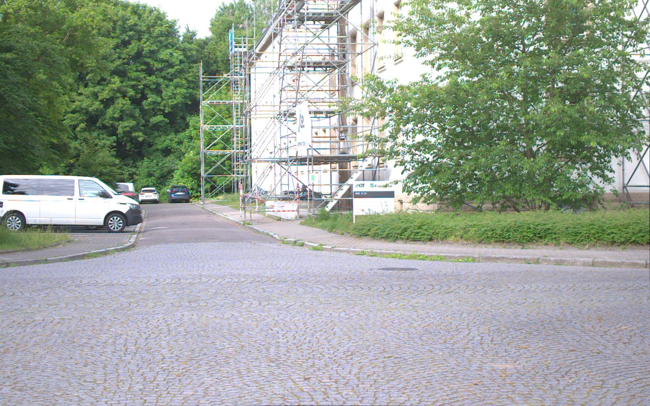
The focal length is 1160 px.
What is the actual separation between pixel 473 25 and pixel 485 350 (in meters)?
18.8

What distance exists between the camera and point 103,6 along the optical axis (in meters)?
66.8

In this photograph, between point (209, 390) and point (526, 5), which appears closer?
point (209, 390)

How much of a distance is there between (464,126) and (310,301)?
48.1ft

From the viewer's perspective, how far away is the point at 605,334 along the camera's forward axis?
11778mm

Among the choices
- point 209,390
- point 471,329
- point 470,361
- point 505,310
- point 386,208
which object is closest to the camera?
point 209,390

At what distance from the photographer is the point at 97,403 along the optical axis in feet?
26.7

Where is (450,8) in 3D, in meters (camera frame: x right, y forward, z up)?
(3.43, 31.18, 5.09)

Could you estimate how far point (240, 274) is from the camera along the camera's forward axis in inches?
760

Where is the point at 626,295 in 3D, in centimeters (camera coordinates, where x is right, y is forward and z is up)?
(406, 1550, -129)

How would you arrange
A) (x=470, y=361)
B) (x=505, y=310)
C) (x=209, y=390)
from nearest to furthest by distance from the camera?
(x=209, y=390) → (x=470, y=361) → (x=505, y=310)

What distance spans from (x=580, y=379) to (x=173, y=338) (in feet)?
13.8

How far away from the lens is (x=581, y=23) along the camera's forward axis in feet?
94.3

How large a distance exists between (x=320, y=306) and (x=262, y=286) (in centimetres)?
277

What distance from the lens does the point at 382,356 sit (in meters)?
10.2

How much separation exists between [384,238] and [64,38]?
4204 centimetres

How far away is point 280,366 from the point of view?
31.9 feet

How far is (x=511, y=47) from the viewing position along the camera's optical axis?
29364 millimetres

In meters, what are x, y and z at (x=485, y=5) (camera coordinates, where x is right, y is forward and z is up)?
(4.89, 34.92, 5.79)

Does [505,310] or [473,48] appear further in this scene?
[473,48]

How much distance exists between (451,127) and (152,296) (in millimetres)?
15211

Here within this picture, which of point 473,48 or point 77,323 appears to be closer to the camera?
point 77,323

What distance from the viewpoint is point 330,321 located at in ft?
41.8
